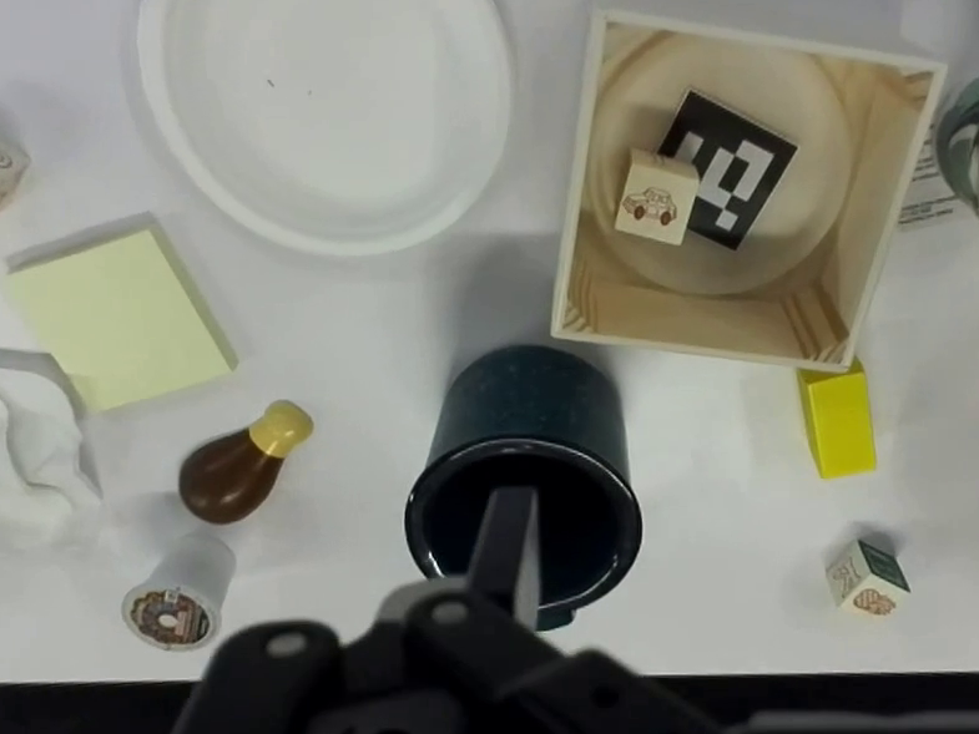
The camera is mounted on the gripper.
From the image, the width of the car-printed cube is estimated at 1.2 inches.
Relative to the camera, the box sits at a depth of 16.7 inches.
